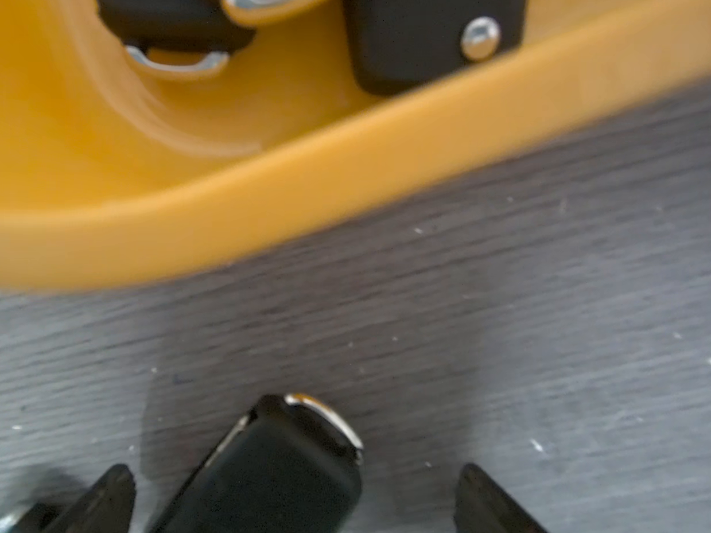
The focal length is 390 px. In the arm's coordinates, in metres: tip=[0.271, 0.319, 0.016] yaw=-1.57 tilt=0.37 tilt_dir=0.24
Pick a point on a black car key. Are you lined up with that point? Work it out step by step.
Black car key: pixel (265, 510)
Going straight down, the gripper lands at: (307, 481)
Offset right in the image ≈ -0.007 m
Offset up in the image ≈ 0.004 m
Image right, in the arm's axes = (cos(yaw), sin(yaw)) = (cos(-1.57), sin(-1.57)) = (0.001, -1.000)
Image up, in the arm's axes = (-sin(yaw), cos(yaw)) = (1.000, 0.001)
Move = offset right * image right + offset up * image up = -0.007 * (0.001, -1.000) + 0.004 * (1.000, 0.001) = (0.004, 0.007) m
New position = tip + move = (0.271, 0.319) + (0.004, 0.007) = (0.275, 0.326) m
Distance to move = sqrt(0.004^2 + 0.007^2) = 0.008 m
Lined up (within 0.02 m)? 0.008 < 0.02, so yes
